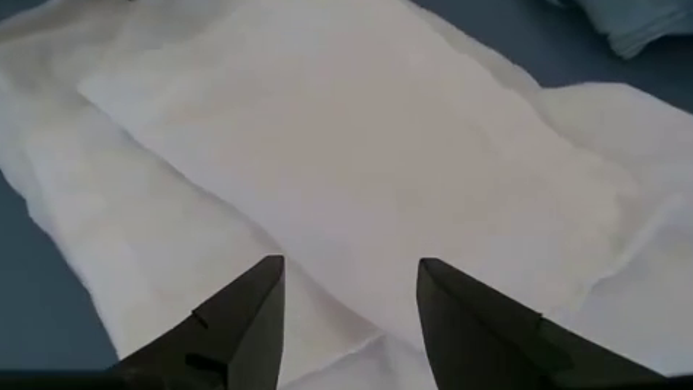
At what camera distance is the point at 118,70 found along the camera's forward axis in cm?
28.2

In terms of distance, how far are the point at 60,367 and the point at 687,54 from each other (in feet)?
1.160

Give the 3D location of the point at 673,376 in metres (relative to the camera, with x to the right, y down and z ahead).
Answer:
(0.123, 0.069, 0.189)

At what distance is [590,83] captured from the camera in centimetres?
26.2

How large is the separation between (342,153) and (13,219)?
18.6 centimetres

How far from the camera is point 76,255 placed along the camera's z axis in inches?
9.05

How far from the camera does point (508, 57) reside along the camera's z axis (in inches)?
10.86

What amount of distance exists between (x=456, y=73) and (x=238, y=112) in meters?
0.126

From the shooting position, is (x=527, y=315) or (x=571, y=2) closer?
(x=527, y=315)

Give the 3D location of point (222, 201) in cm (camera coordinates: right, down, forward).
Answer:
(-6.5, 0.3, 24.0)

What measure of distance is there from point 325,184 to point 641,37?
7.00 inches

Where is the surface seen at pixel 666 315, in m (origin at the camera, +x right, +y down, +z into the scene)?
(0.128, 0.048, 0.200)

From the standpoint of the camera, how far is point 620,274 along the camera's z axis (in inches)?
8.28

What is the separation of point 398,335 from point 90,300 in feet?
0.483

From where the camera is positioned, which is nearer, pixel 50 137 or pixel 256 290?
pixel 256 290

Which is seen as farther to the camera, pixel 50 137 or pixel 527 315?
pixel 50 137

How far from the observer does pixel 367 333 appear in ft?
0.664

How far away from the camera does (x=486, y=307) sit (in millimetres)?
80

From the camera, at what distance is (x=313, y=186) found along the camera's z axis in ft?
0.793

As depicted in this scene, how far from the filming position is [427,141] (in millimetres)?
251

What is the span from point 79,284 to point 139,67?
13.8 centimetres
